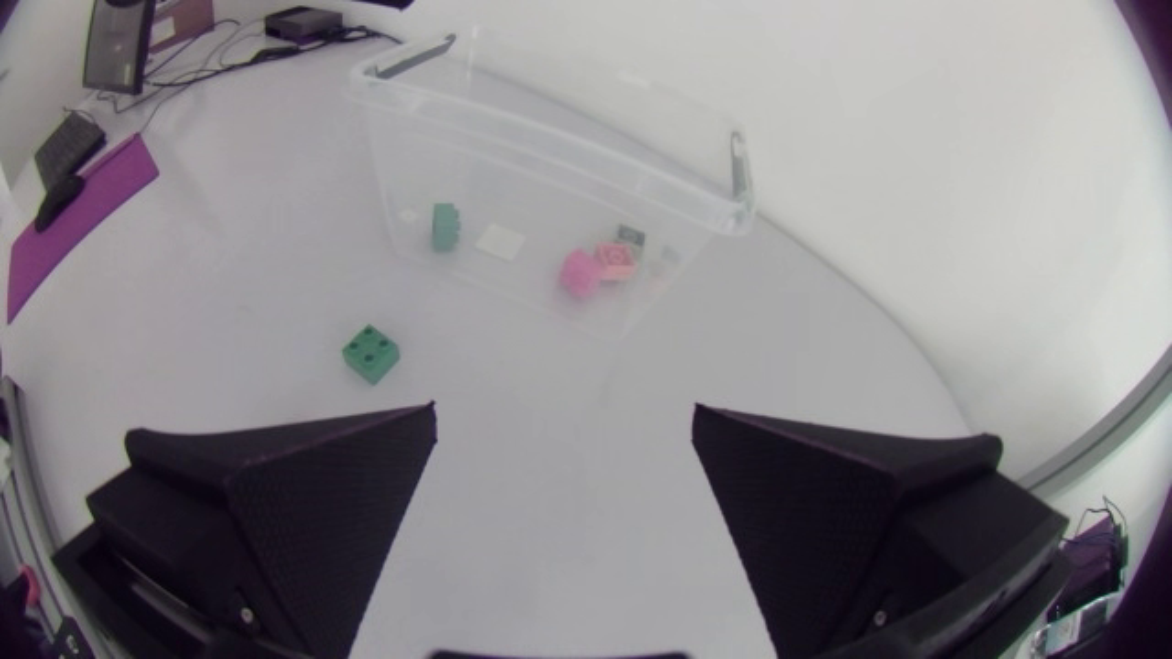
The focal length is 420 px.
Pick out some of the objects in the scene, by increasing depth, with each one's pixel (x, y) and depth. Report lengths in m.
clear plastic bin: [495, 160], 0.246 m
green toy block: [370, 354], 0.273 m
bright pink toy block: [618, 260], 0.284 m
bright pink toy block: [581, 275], 0.311 m
teal toy block: [445, 229], 0.318 m

